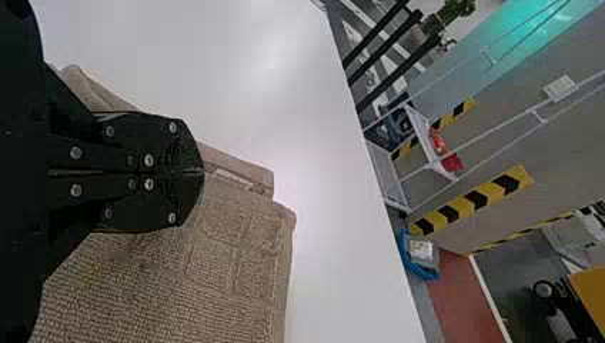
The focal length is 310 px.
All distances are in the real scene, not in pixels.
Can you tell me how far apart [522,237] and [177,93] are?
4.95 meters

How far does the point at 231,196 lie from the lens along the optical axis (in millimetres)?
246

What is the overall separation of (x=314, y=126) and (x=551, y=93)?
189.2 cm

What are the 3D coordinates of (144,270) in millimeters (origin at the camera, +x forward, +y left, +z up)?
(184, 97, -60)

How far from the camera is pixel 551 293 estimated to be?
119.79 inches

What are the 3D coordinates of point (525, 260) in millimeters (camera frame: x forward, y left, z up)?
(3643, -2595, -1074)

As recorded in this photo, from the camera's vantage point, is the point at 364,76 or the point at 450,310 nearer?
the point at 450,310

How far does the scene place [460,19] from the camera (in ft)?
29.82

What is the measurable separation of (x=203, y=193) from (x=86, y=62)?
0.14 m

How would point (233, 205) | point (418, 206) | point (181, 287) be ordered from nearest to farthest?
1. point (181, 287)
2. point (233, 205)
3. point (418, 206)

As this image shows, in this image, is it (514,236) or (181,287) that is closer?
(181,287)

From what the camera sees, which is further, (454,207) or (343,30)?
(343,30)

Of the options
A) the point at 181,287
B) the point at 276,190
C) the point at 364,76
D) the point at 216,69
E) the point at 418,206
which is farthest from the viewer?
the point at 364,76

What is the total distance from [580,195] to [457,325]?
111.7cm

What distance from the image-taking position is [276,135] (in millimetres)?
352

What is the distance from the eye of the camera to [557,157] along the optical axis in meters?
1.64

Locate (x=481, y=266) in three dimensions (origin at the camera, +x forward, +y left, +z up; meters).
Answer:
(2.694, -1.528, -0.843)

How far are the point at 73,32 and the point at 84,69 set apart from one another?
4.0cm

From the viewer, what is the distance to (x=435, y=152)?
1.88 metres

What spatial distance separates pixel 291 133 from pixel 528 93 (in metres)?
2.02

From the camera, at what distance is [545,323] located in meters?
2.90

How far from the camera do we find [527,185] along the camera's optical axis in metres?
1.72

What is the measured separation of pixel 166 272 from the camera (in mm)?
190
